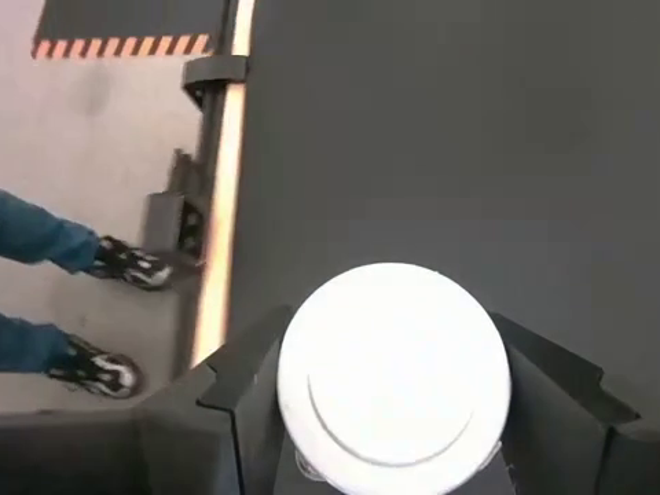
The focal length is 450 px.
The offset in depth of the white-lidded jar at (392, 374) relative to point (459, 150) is -25.3 centimeters.
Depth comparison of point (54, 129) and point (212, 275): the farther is point (54, 129).
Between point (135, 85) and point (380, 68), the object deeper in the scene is point (135, 85).
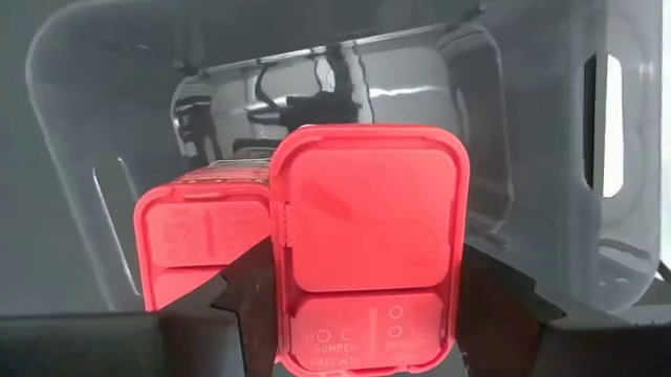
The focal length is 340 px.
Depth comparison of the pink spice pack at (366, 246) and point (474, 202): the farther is point (474, 202).
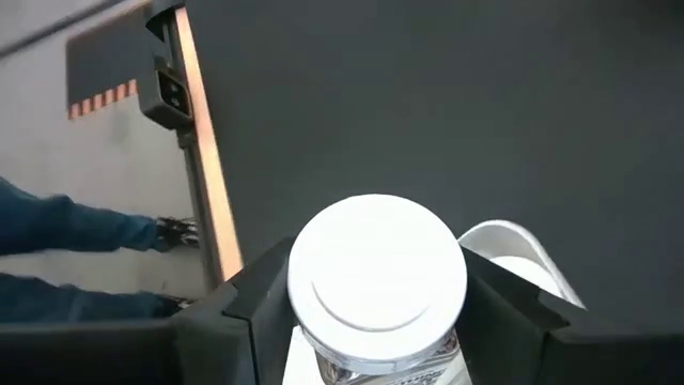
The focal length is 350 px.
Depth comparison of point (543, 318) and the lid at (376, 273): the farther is the lid at (376, 273).
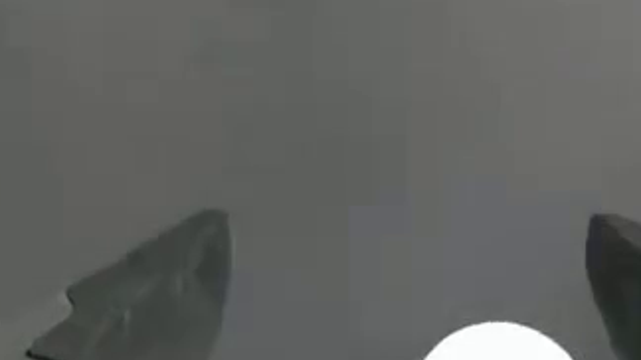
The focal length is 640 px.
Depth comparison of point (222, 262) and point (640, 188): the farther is point (640, 188).
